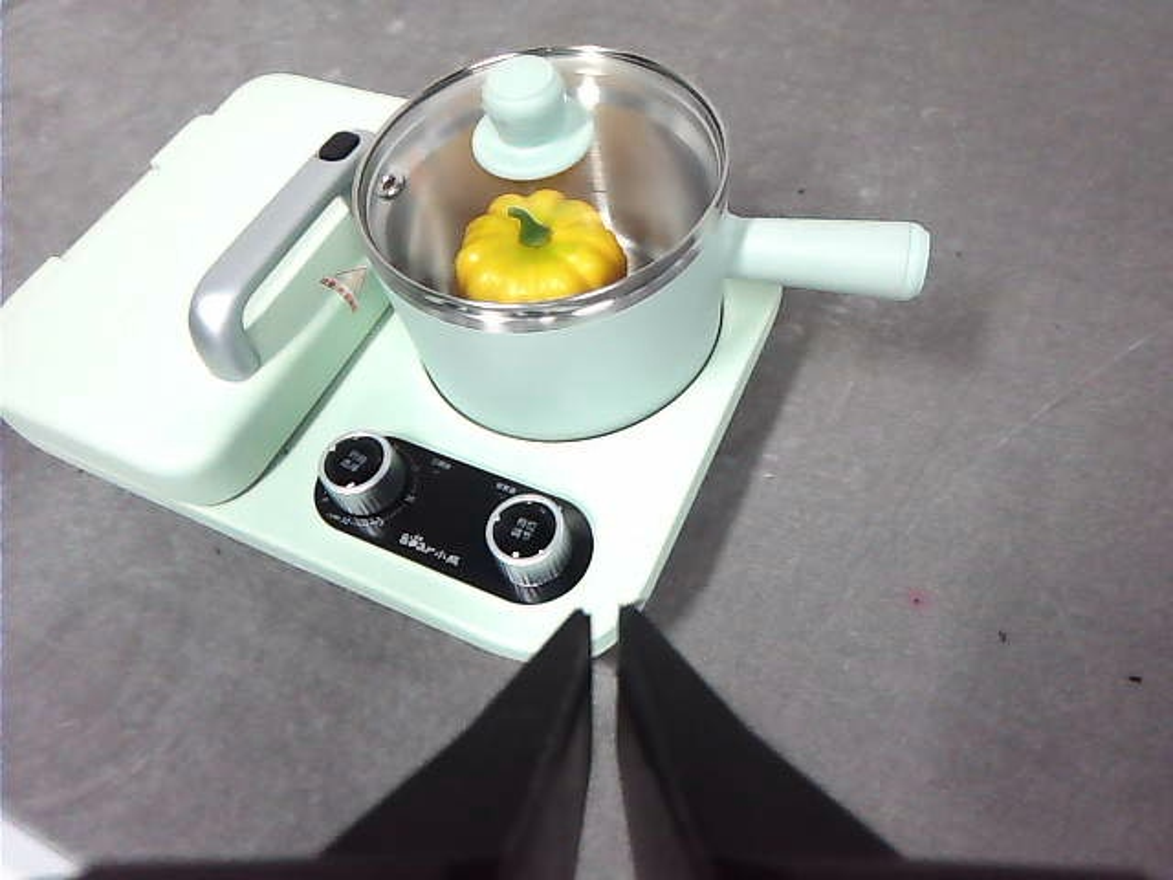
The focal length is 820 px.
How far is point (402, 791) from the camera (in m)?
0.076
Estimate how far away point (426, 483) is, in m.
0.370
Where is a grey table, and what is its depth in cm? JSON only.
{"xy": [953, 552], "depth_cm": 38.7}
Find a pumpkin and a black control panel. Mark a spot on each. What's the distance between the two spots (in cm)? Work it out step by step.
Pumpkin: pixel (539, 250), depth: about 37.5 cm
Black control panel: pixel (451, 525), depth: about 35.8 cm
Difference across the image: about 12.9 cm
Depth difference = 37.5 - 35.8 = 1.7 cm
Straight-line distance = sqrt(difference across the image^2 + depth difference^2) = sqrt(12.9^2 + 1.7^2) = 13.0 cm
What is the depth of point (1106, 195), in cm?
49.5
